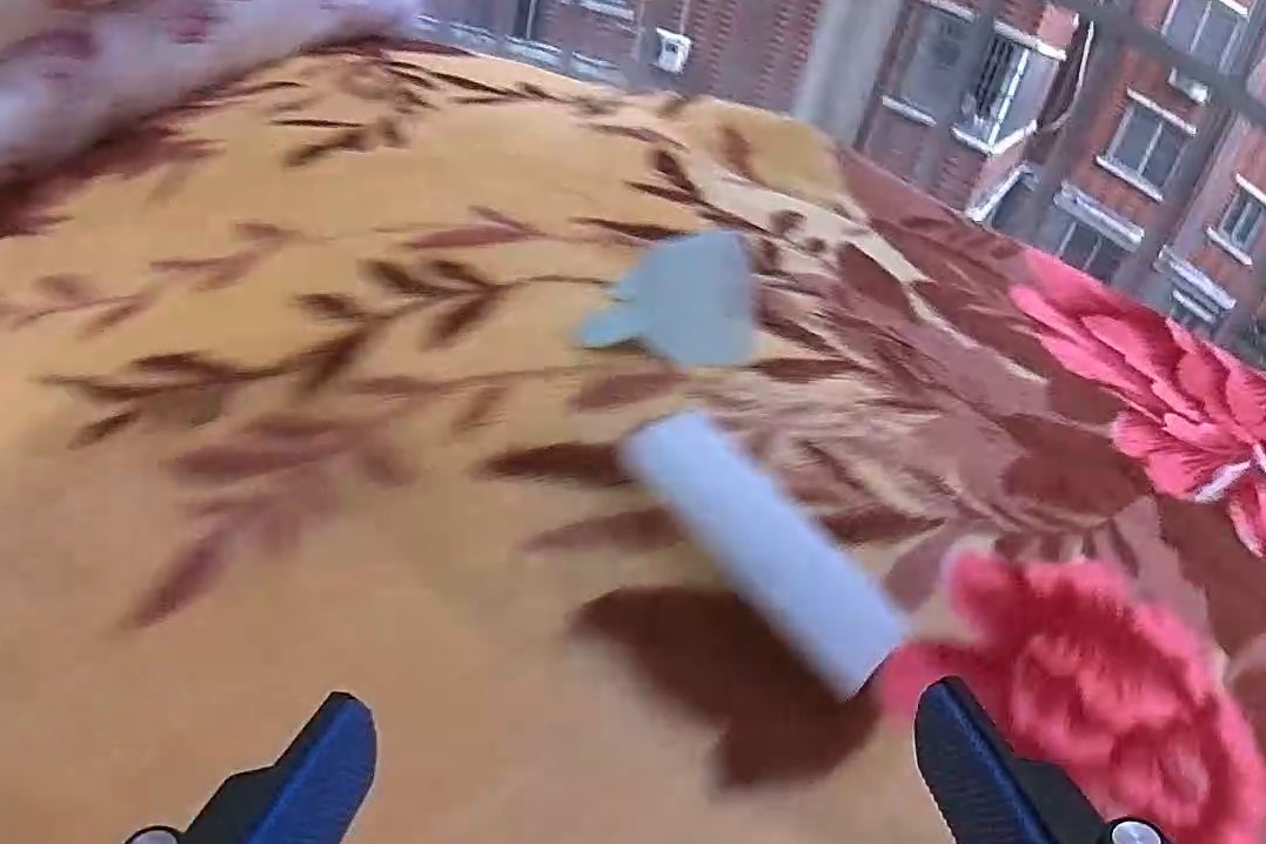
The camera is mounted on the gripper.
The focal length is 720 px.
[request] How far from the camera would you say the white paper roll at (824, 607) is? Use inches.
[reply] 9.1 in.
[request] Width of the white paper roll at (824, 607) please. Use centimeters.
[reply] That'd be about 3.4 cm.
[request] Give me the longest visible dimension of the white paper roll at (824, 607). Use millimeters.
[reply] close to 118 mm
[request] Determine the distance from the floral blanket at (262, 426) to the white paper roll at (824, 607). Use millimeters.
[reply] Around 224 mm, point to point.
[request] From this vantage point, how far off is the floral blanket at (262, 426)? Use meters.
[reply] Its depth is about 0.260 m.
